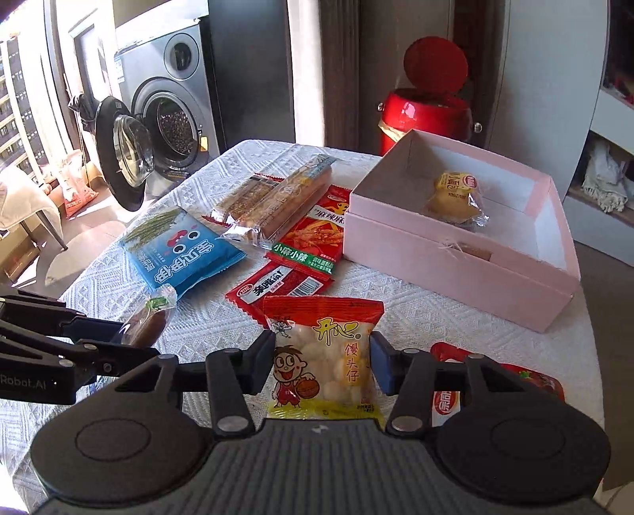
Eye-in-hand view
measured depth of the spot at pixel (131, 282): 25.6 cm.
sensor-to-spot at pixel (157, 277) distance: 23.9 cm.
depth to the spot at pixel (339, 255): 26.7 cm.
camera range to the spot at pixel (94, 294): 24.5 cm.
